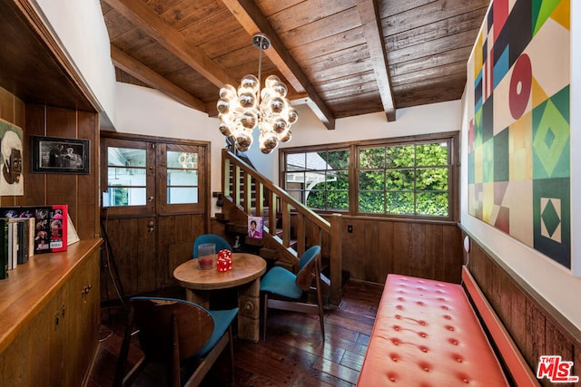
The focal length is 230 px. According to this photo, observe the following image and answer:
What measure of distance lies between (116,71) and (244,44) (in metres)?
1.89

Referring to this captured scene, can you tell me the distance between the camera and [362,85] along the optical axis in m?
3.05

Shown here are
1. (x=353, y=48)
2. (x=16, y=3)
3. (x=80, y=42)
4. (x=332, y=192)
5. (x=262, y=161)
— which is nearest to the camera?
(x=16, y=3)

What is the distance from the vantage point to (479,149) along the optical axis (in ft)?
5.58

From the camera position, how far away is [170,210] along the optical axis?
3375 millimetres

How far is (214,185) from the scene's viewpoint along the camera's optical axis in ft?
12.0

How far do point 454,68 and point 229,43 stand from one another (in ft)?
8.40

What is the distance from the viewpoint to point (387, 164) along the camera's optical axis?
3529mm

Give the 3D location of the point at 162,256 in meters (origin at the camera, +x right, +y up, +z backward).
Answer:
(-1.85, -0.90, -3.31)

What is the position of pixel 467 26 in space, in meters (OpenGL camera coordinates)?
(1.60, 1.51, -2.07)

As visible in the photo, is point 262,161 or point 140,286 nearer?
point 140,286

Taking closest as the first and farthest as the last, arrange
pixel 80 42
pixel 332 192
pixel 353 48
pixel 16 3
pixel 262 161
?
pixel 16 3, pixel 80 42, pixel 353 48, pixel 332 192, pixel 262 161

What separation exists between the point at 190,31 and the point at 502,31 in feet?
8.67

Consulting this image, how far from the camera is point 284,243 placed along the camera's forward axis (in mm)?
2957

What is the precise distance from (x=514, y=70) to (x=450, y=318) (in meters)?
1.58

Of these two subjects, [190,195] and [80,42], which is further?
[190,195]

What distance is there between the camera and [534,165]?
94 centimetres

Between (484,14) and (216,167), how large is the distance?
137 inches

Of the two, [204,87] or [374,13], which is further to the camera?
[204,87]

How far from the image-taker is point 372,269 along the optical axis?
11.6 feet

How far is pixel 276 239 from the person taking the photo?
9.95 feet

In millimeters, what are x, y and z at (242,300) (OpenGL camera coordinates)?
(-452, -1016, -2176)

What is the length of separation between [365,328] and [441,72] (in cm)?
301
